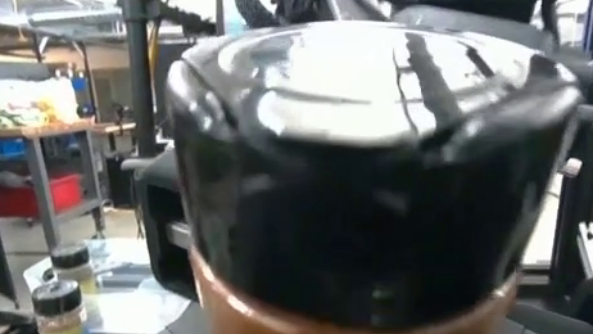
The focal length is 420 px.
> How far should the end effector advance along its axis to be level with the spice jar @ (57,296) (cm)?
26.8 cm
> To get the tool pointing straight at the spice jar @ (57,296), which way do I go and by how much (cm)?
left 25.0 cm, then down 15.8 cm
